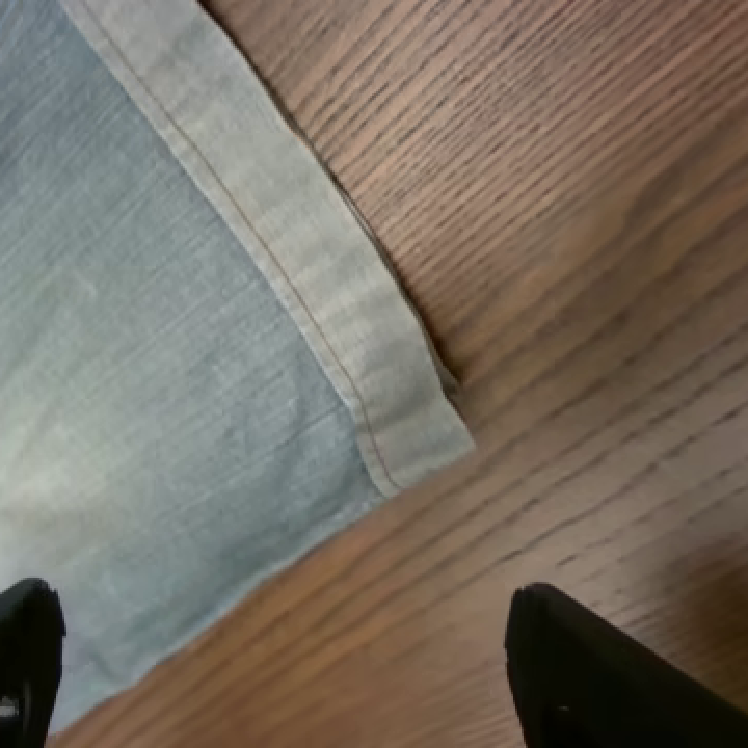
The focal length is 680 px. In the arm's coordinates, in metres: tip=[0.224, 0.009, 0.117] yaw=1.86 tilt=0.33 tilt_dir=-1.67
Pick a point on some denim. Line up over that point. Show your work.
Denim: pixel (61, 366)
Where the gripper would land: (402, 376)
Offset right in the picture: about -0.129 m
Offset up in the picture: about -0.014 m
Picture right, in the arm's axes = (cos(yaw), sin(yaw)) = (cos(1.86), sin(1.86)) = (-0.285, 0.958)
Picture up, in the arm's axes = (-sin(yaw), cos(yaw)) = (-0.958, -0.285)
Move = offset right * picture right + offset up * picture up = -0.129 * (-0.285, 0.958) + (-0.014) * (-0.958, -0.285) = (0.050, -0.120) m
Target = tip + move = (0.224, 0.009) + (0.050, -0.120) = (0.274, -0.111) m
Distance to move = sqrt(0.050^2 + (-0.120)^2) = 0.130 m
Already lined up (within 0.02 m)? 0.130 >= 0.02, so no
